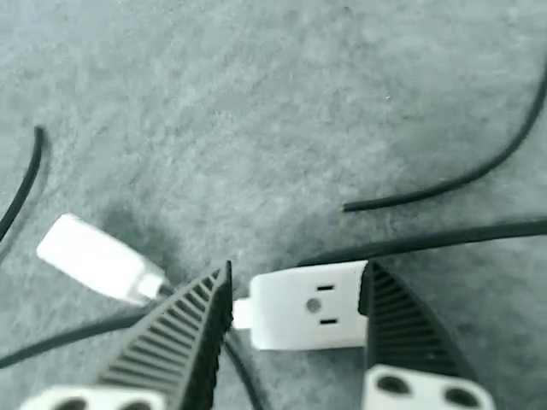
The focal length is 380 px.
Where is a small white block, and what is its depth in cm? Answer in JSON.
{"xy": [96, 259], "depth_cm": 16.2}
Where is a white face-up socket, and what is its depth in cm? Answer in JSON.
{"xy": [308, 306], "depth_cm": 14.1}
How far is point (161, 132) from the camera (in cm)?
21.2
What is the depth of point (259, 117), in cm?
20.0
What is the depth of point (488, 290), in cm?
14.8
